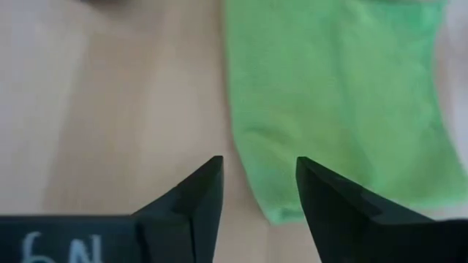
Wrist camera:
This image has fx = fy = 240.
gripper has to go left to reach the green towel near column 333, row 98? no
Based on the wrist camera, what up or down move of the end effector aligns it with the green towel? up: 1.2cm
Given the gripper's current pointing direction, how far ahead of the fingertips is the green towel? 10.4cm
